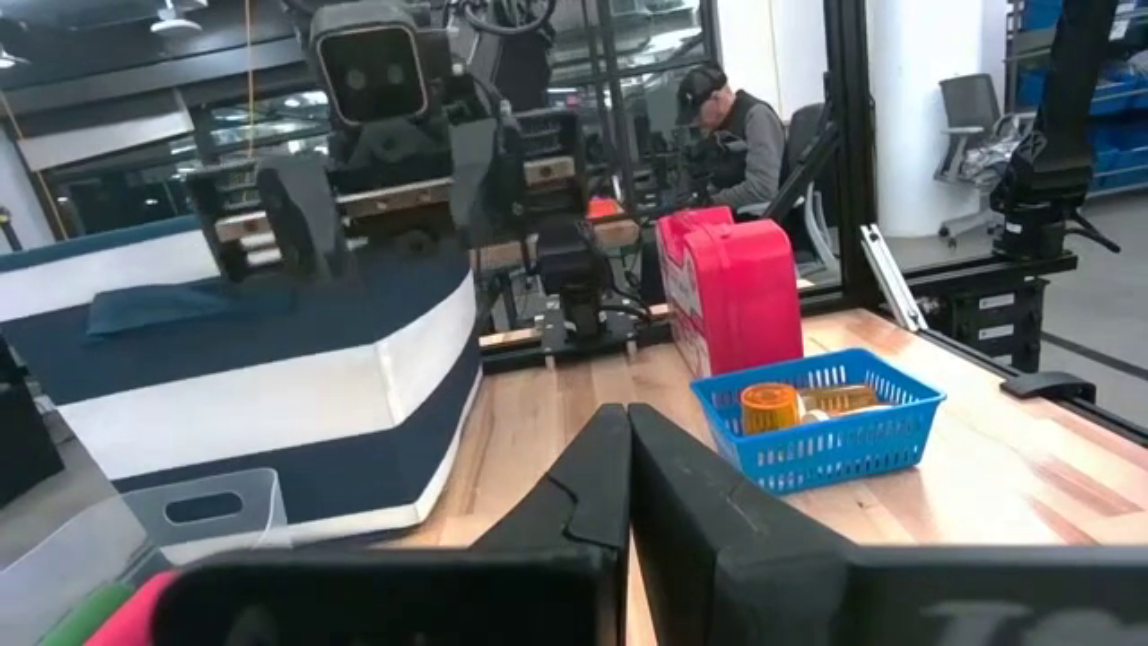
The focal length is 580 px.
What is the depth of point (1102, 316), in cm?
248.5
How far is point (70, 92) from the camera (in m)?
3.691
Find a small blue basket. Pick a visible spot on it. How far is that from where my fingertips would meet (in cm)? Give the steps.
Where the fingertips would meet: at (632, 430), depth: about 11.0 cm
Small blue basket: at (831, 451), depth: about 39.8 cm
Forward = object depth - fingertip depth = 39.8 - 11.0 = 28.8 cm
Right of the fingertips: about 16.4 cm
Down from the fingertips: about 6.5 cm
Total distance = sqrt(forward^2 + right^2 + down^2) = sqrt(28.8^2 + 16.4^2 + 6.5^2) = 33.8 cm
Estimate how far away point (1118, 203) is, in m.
4.099
